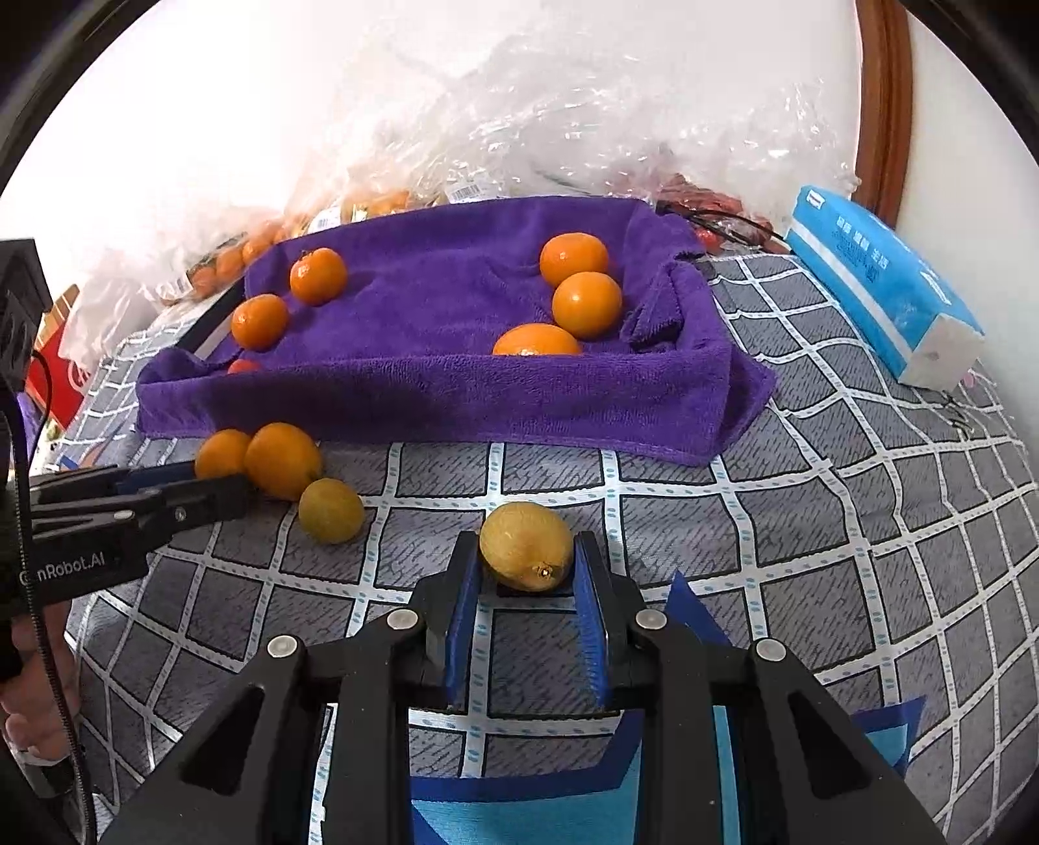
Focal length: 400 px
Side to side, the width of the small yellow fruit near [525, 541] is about 2.6 centimeters.
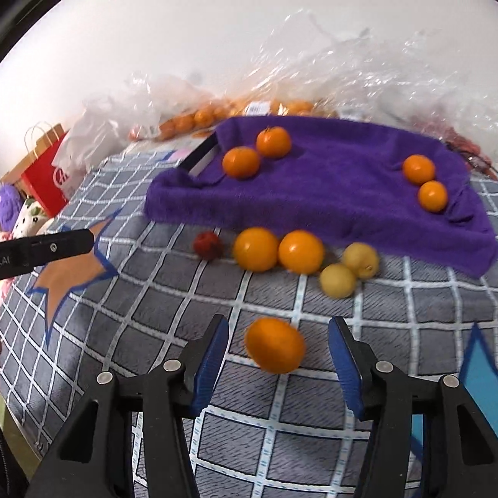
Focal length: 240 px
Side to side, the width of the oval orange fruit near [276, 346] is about 3.5 centimeters.
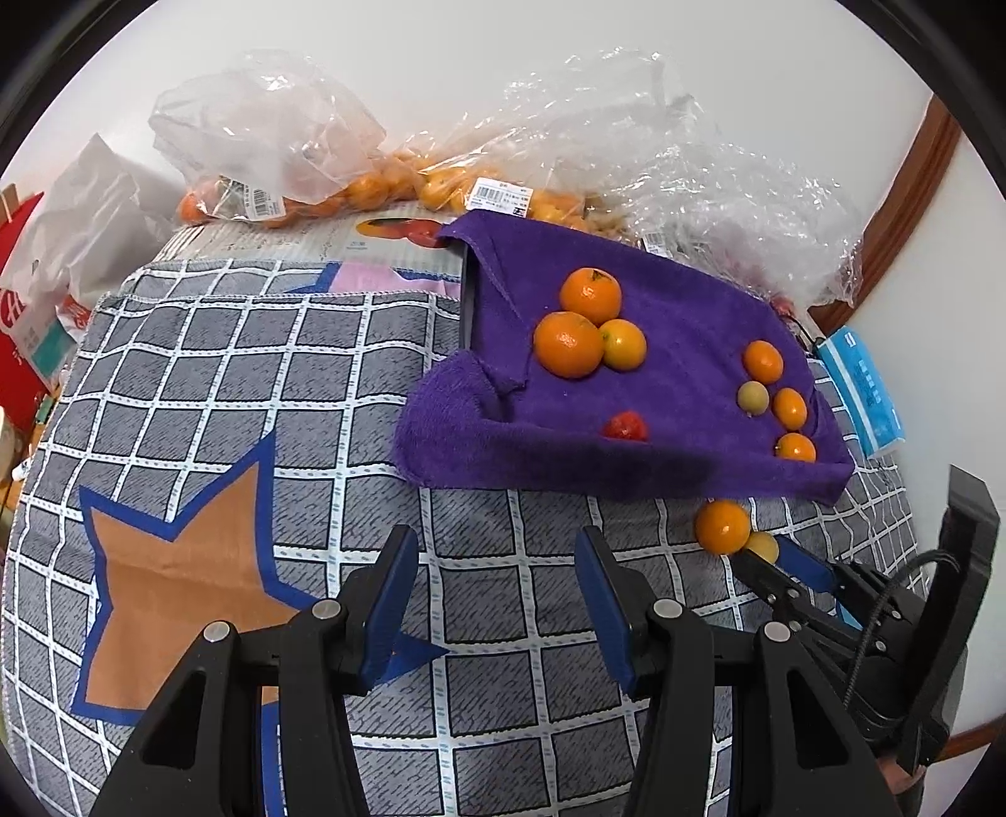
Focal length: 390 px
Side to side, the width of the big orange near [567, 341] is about 4.2 centimeters.
